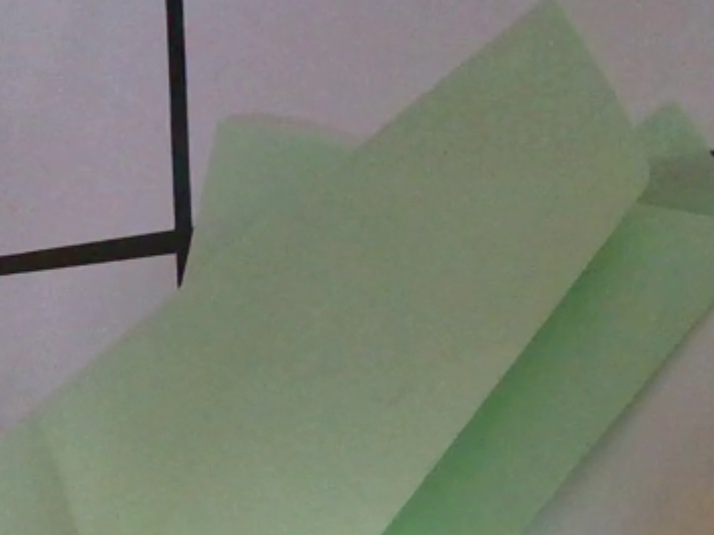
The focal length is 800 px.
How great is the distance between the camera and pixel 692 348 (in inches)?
3.52

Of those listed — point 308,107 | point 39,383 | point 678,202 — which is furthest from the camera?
point 39,383

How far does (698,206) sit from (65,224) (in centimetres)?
10.9

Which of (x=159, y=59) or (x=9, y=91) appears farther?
(x=9, y=91)

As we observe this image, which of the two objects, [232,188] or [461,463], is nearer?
[461,463]

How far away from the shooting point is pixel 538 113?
0.317ft

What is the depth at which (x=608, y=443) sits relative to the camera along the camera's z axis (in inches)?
3.69

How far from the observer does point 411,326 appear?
96 millimetres

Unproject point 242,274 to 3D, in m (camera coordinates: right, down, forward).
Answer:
(-0.015, 0.001, 0.106)

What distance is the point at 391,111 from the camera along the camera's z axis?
11.1 cm

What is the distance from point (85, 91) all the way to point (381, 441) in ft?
0.295

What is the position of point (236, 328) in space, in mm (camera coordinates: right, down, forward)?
(-16, 8, 105)

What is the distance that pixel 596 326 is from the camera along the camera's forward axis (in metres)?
0.092

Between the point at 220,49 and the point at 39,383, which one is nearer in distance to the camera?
the point at 220,49

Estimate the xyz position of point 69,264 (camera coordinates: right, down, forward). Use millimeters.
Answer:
(-54, -1, 147)

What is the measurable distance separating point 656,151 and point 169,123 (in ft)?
0.256

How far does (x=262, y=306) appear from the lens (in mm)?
104

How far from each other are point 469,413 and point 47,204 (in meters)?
0.097

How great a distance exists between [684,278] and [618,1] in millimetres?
33

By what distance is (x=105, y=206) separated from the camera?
0.465ft

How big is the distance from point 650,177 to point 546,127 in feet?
0.043

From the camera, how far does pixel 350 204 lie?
0.102 metres

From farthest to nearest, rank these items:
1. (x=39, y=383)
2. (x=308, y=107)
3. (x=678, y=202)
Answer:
(x=39, y=383) > (x=308, y=107) > (x=678, y=202)
